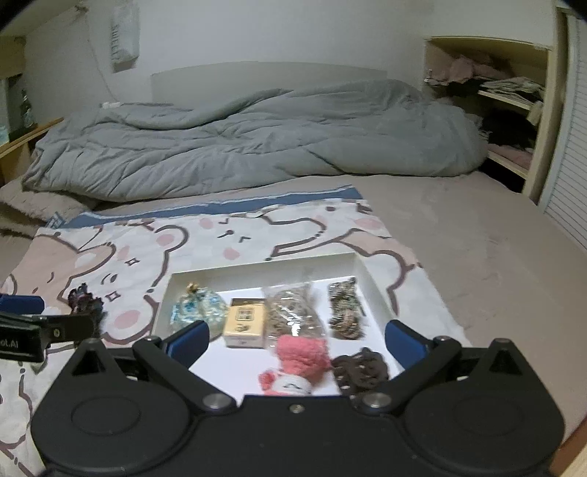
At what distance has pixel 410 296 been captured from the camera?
0.418m

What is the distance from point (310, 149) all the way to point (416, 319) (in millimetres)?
647

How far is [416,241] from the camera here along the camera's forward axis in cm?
58.6

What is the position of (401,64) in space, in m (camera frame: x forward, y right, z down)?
(1.131, 0.544, -1.023)

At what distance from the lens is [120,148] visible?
76.3cm

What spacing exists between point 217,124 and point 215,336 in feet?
2.931

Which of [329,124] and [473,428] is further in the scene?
[329,124]

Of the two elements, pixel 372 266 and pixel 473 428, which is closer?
pixel 473 428

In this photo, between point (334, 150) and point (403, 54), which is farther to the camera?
point (403, 54)

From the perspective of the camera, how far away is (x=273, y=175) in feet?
2.715

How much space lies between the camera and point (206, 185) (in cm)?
78.8

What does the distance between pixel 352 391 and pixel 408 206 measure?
587mm

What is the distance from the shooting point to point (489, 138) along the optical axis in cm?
96.6

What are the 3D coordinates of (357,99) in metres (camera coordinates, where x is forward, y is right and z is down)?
(1.018, 0.245, -0.664)

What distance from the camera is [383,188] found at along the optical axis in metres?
0.808

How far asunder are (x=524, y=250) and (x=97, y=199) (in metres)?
1.332

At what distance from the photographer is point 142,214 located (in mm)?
668

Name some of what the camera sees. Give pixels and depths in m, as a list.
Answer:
- shallow white cardboard tray [361, 266]: 0.440 m
- pink crochet doll [299, 361]: 0.291 m
